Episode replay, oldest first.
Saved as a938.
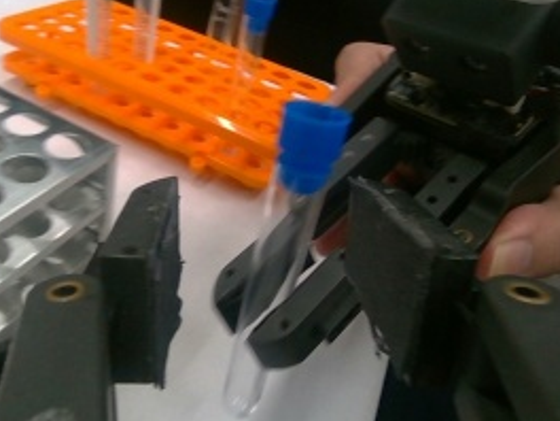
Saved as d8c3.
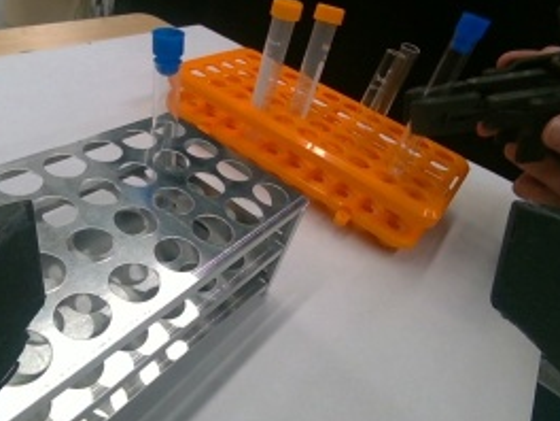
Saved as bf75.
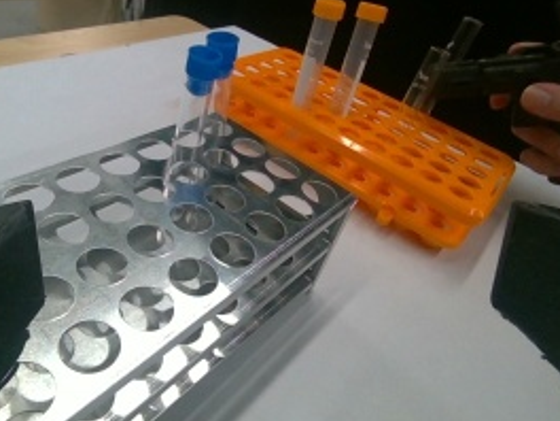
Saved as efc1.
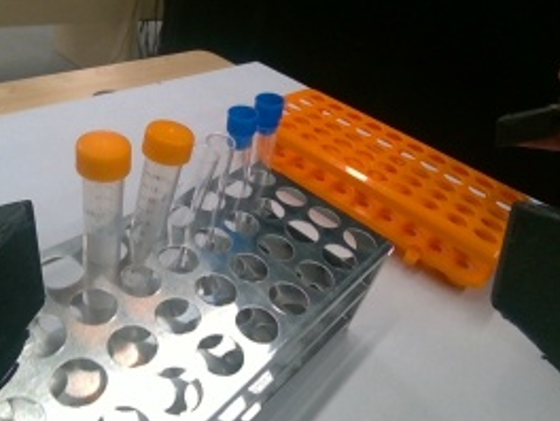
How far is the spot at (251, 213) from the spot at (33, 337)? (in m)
0.129 meters.
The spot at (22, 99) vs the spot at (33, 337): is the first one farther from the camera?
Yes.
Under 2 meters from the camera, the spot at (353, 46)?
Yes.
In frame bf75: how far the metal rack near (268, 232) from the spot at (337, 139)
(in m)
0.164 meters.
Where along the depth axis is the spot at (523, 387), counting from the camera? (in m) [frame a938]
0.062 meters.
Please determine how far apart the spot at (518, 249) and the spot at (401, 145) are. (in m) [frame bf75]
0.289 meters.
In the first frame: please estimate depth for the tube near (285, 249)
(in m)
0.140 meters.
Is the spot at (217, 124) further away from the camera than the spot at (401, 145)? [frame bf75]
No.
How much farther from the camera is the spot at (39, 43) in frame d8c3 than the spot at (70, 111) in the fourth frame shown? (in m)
0.067 meters.
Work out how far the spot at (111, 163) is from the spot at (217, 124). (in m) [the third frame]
0.062 meters.
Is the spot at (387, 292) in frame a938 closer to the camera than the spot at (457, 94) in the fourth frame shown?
Yes.
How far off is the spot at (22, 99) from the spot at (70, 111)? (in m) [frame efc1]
0.083 meters.
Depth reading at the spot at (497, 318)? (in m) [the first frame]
0.071 meters.
